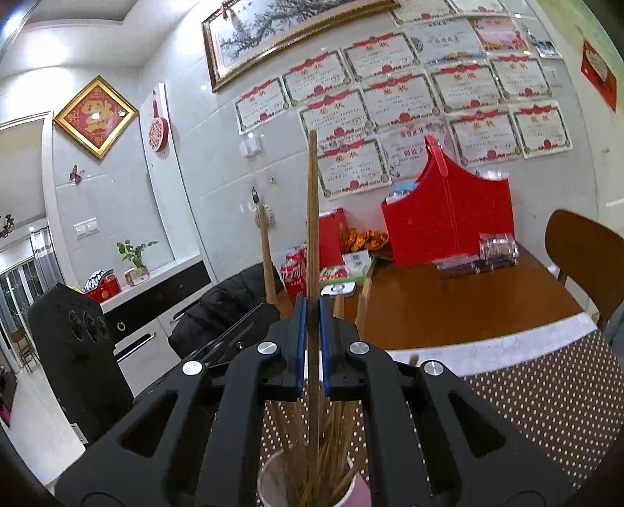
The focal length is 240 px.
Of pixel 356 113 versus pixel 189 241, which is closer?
pixel 356 113

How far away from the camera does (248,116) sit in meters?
0.978

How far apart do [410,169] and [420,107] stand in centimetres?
23.9

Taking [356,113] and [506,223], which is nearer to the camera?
[506,223]

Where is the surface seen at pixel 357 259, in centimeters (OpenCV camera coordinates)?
(15.1, 6.2, 81.2)

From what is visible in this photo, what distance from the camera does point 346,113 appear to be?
2.680 feet

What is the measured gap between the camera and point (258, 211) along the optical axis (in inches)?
42.56

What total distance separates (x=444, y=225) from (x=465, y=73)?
1.937 feet

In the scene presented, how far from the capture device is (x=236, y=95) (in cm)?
96.5

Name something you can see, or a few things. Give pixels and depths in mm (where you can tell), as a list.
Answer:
- small white tin (338, 289)
- brown mat (546, 410)
- stiff red bag (449, 218): 605 mm
- pale pink cup (273, 486)
- glossy brown wooden table (449, 308): 433 mm

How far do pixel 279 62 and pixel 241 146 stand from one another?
1.420 ft

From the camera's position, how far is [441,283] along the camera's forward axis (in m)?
0.541

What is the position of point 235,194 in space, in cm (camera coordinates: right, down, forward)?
(-38.5, -23.3, 113.5)

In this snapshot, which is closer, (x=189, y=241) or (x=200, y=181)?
(x=200, y=181)

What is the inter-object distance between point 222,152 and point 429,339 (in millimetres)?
1167

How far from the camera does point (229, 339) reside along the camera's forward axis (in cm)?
13.0

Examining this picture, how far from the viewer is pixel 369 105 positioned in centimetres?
77.5

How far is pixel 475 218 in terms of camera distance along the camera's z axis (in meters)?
0.570
